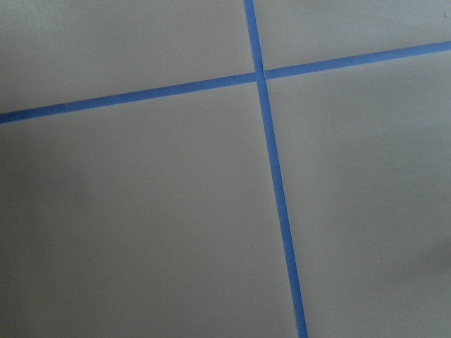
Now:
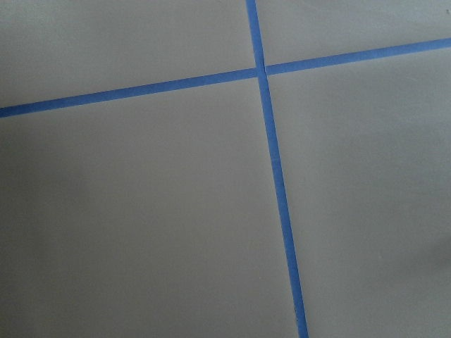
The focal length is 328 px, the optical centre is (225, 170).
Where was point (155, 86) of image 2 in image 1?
[154, 91]
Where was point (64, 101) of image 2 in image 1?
[64, 106]
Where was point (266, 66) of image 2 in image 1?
[265, 71]
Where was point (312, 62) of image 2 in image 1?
[310, 66]
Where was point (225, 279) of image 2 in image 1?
[225, 282]
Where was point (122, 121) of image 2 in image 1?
[122, 126]
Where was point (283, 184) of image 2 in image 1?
[282, 188]
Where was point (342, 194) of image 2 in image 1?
[341, 198]
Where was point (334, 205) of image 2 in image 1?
[333, 208]
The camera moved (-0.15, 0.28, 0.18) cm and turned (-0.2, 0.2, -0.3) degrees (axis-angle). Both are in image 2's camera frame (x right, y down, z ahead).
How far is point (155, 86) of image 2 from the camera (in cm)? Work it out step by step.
In image 1: (154, 91)
Lens distortion: small
With the camera's turn undone = (154, 91) rotated by (0.2, -0.2, 0.3) degrees = (153, 89)
Parallax in y = 89 − 86 = 3 px, too small to triangulate
Depth by eye ≈ 33.8 cm
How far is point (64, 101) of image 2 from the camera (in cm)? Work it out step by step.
In image 1: (64, 106)
Lens distortion: small
With the camera's turn undone = (64, 106) rotated by (0.2, -0.2, 0.3) degrees = (63, 104)
Parallax in y = 104 − 101 = 3 px, too small to triangulate
Depth by eye ≈ 33.6 cm
